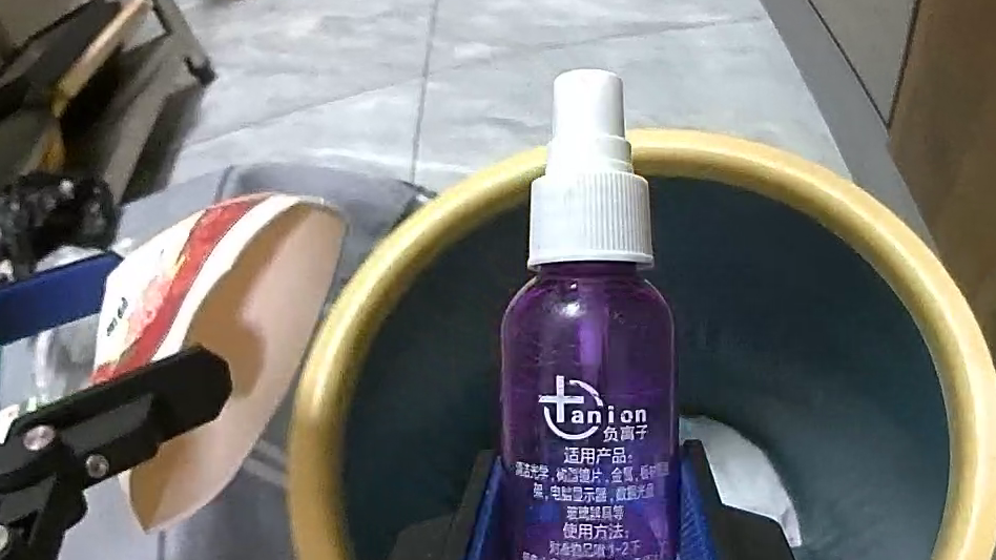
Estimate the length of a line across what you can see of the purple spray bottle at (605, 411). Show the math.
Real span ~ 2.9 cm
Edge pixels: (503, 413), (676, 410)
Span in pixels = sqrt((676 - 503)**2 + (413 - 410)**2) = 173 px
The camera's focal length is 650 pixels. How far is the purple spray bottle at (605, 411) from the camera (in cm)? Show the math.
Depth = focal length * real span / span in pixels = 650 * 2.9 / 173 = 10.9 cm
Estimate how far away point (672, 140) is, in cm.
27.4
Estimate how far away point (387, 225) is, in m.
0.43
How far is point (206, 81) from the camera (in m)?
0.88
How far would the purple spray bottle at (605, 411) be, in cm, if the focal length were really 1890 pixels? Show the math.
Depth = focal length * real span / span in pixels = 1890 * 2.9 / 173 = 31.7 cm
